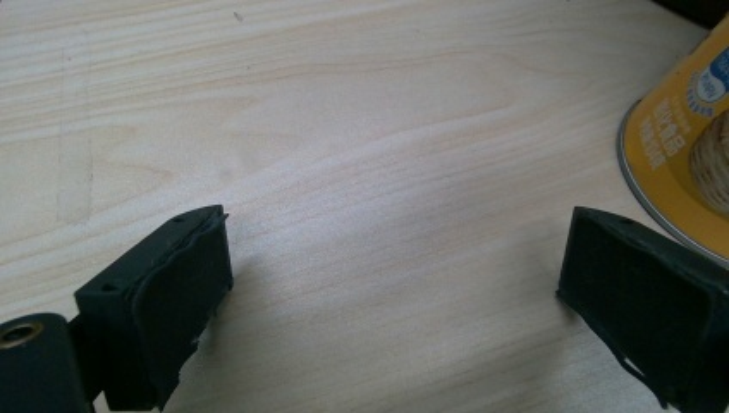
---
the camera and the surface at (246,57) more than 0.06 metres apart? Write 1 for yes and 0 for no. 1
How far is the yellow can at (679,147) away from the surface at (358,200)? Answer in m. 0.087
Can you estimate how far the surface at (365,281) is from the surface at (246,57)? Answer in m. 0.096
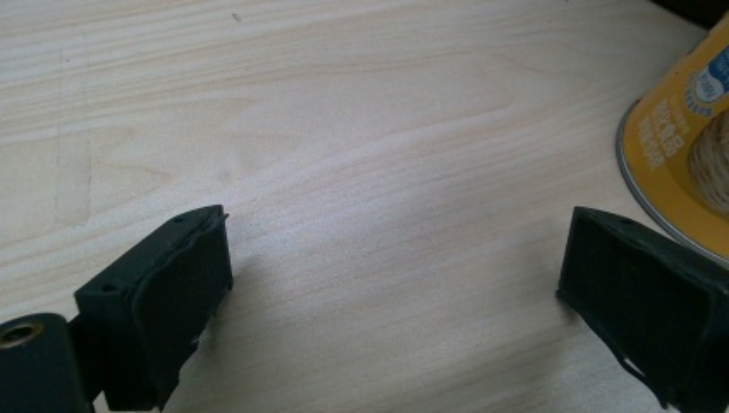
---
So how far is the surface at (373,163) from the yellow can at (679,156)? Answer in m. 0.082
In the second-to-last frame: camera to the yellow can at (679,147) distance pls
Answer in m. 0.097
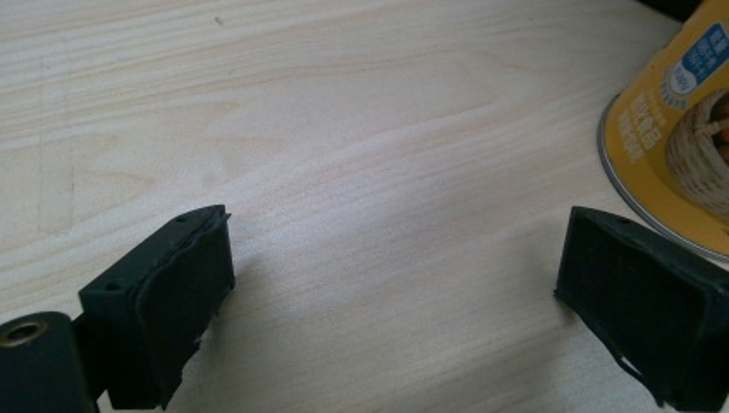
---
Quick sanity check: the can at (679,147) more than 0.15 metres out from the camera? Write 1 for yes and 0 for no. 0
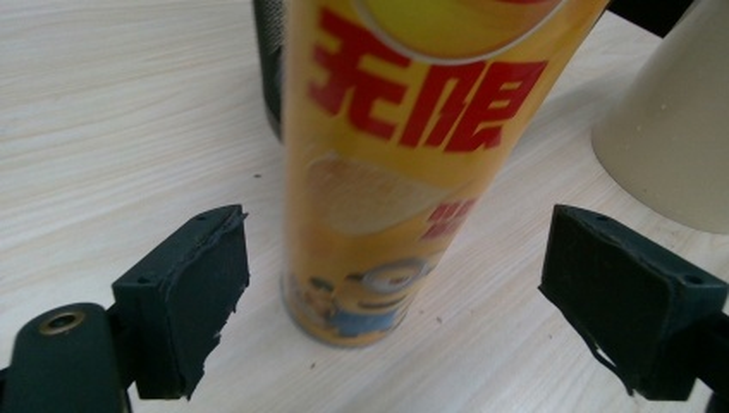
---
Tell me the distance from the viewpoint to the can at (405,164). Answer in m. 0.088
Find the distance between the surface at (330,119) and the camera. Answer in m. 0.085
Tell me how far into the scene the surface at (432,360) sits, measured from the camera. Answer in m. 0.182
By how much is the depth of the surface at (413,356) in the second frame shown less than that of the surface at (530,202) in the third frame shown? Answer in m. 0.020
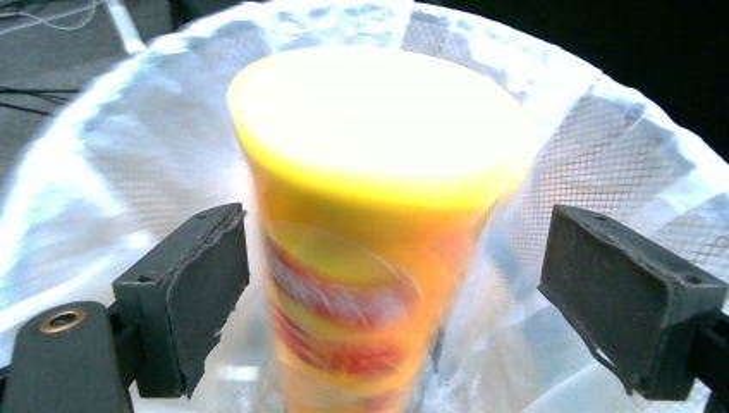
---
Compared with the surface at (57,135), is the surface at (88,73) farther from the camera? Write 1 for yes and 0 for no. 1
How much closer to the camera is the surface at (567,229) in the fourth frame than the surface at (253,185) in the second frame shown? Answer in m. 0.027
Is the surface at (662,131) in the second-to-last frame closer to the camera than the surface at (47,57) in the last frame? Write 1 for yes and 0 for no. 1
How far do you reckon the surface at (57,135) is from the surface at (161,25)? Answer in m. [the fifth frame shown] 1.894
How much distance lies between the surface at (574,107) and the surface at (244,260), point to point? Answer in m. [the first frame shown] 0.120
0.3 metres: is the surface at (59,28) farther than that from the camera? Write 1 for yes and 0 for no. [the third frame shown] 0
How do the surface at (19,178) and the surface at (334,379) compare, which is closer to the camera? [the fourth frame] surface at (334,379)
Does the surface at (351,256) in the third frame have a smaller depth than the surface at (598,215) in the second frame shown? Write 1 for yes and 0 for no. 0
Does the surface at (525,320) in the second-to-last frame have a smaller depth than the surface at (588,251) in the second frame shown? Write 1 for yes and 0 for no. 0
